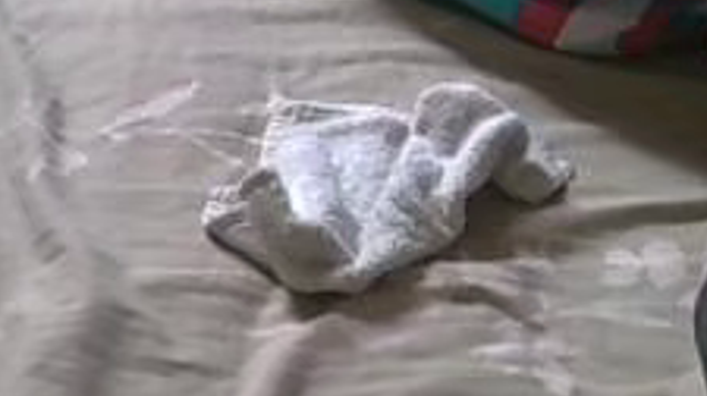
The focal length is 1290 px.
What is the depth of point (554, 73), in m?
0.78
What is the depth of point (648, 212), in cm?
68.1
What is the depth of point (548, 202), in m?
0.70
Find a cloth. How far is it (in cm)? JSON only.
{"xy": [378, 183], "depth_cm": 69.1}
